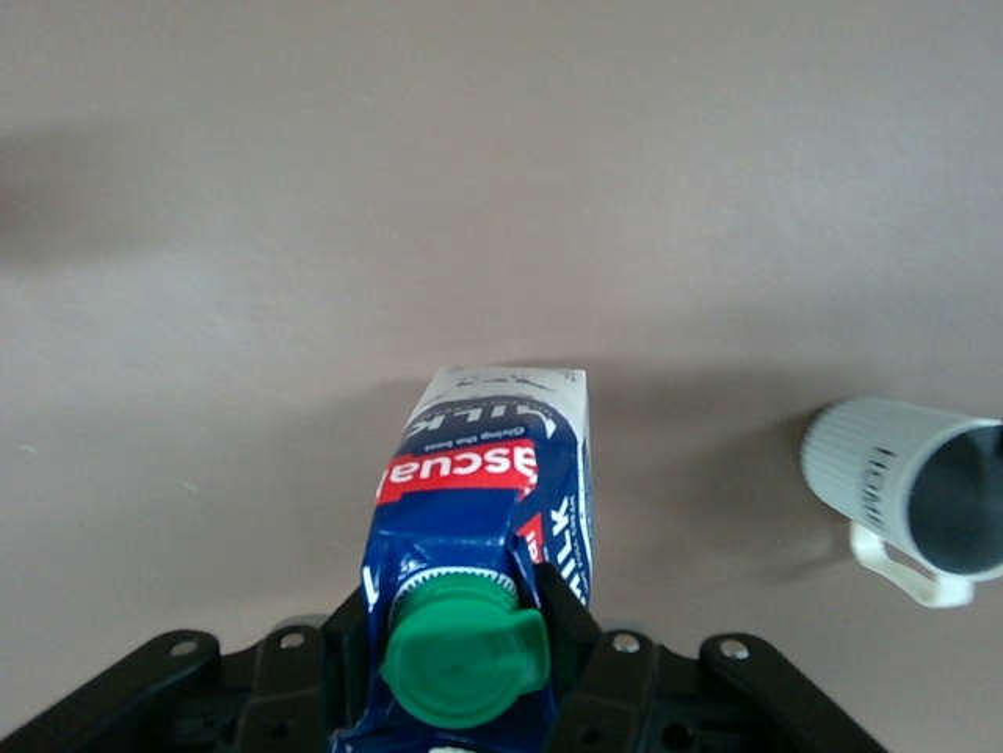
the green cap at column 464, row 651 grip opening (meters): 0.031
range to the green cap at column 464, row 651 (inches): 4.8
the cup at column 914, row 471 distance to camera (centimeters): 30.0
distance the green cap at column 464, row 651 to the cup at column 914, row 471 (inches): 10.9
